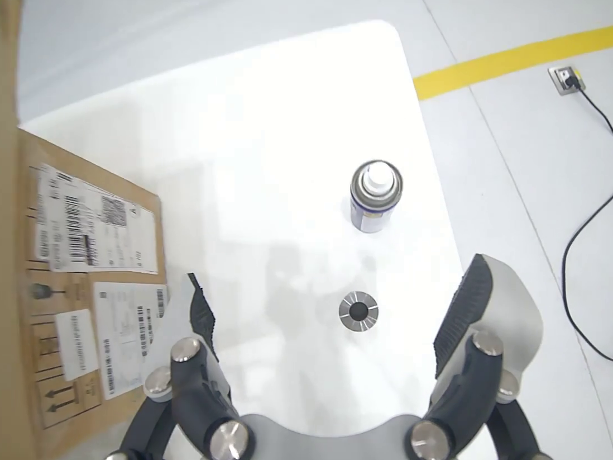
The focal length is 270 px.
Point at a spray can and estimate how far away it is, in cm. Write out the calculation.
Pixel: (376, 197)
Opposite edges: (350, 196), (401, 196)
Apparent size = 401 - 350 = 51 px
Actual size ≈ 4.2 cm
Depth = focal length × actual size / apparent size = 270 × 4.2 / 51 = 22.2 cm
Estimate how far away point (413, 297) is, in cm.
30.0
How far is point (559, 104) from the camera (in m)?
0.91
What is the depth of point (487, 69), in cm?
95.2
